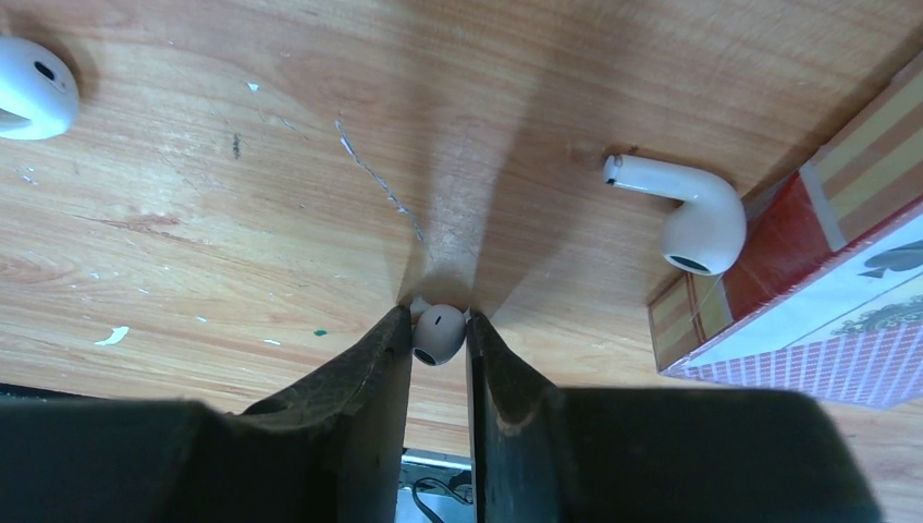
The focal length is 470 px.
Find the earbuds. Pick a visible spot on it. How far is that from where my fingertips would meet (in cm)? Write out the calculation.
Where the fingertips would meet: at (438, 315), depth ≈ 14.9 cm
Earbuds: at (441, 337), depth ≈ 14.1 cm
Forward = object depth - fingertip depth = 14.1 - 14.9 = -0.8 cm
Right of the fingertips ≈ 0.1 cm
Down from the fingertips ≈ 0.6 cm
Distance = sqrt(forward^2 + right^2 + down^2) = sqrt((-0.8)^2 + 0.1^2 + 0.6^2) = 1.0 cm
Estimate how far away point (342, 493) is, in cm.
6.1
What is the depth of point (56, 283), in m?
0.157
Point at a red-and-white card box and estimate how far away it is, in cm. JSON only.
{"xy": [807, 295], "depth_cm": 8.6}
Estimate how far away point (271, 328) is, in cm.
17.0
